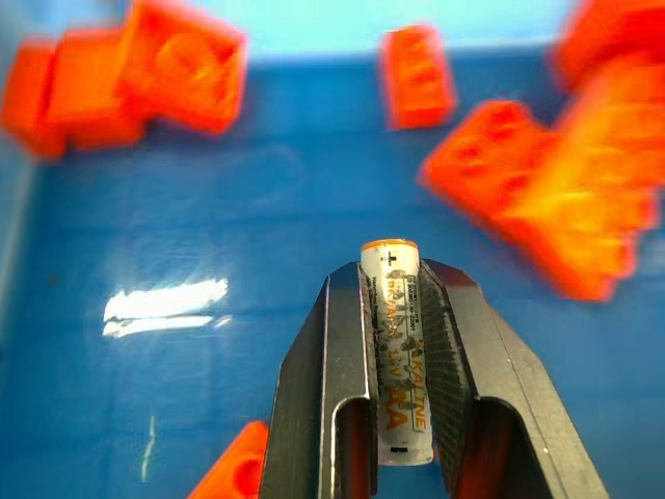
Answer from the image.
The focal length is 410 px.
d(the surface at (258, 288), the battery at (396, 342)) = 4.7cm
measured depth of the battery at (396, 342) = 8.9cm
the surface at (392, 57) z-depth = 13.5cm
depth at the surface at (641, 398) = 10.9cm
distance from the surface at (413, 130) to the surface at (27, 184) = 12.4cm
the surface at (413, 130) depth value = 13.7cm
